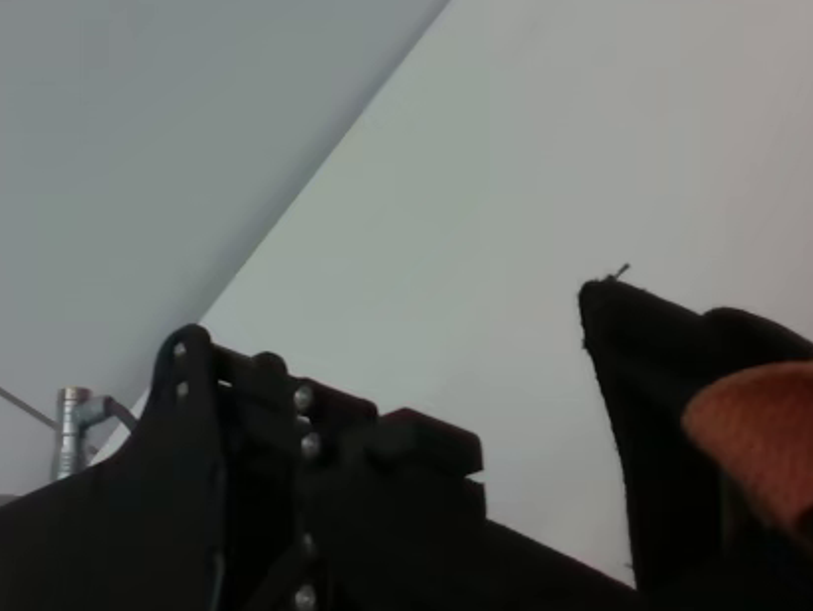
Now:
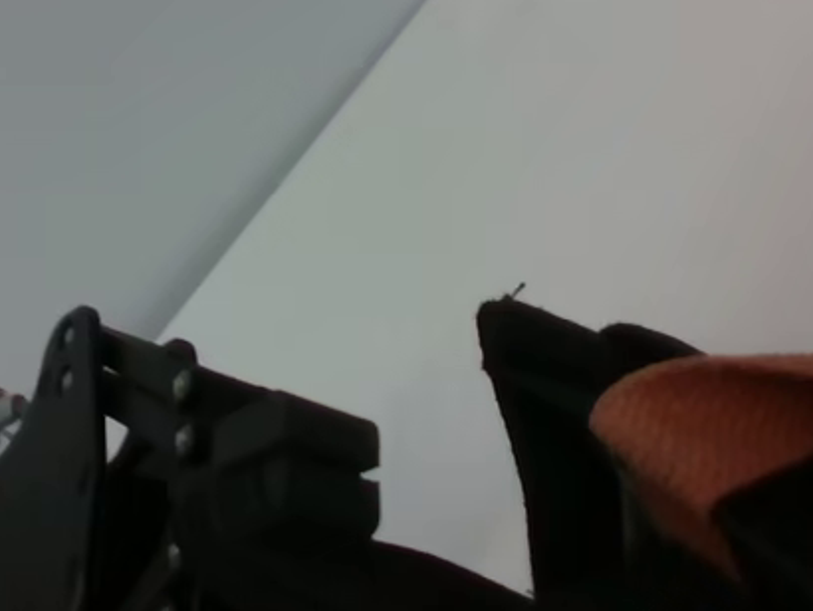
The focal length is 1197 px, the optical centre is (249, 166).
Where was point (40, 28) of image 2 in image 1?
[74, 25]
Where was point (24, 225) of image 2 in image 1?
[60, 217]
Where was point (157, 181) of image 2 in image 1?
[189, 174]
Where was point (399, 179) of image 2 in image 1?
[427, 171]
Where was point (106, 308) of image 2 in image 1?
[140, 298]
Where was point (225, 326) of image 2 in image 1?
[256, 316]
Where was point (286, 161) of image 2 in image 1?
[316, 153]
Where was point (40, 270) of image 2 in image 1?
[76, 262]
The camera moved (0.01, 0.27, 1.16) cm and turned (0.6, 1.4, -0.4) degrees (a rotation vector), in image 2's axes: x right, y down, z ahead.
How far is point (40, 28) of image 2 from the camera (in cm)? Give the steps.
Match in image 1: (74, 25)
Lens distortion: small
Corrected for the turn = (74, 25) rotated by (-0.6, -1.4, 0.4) degrees = (45, 36)
Parallax in y = 36 - 28 = 8 px, too small to triangulate
Depth by eye ~ 63.3 cm
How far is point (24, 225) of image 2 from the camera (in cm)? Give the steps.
Match in image 1: (60, 217)
Lens distortion: small
Corrected for the turn = (60, 217) rotated by (-0.6, -1.4, 0.4) degrees = (29, 228)
Parallax in x = 29 - 24 = 5 px, too small to triangulate
Depth by eye ~ 65.9 cm
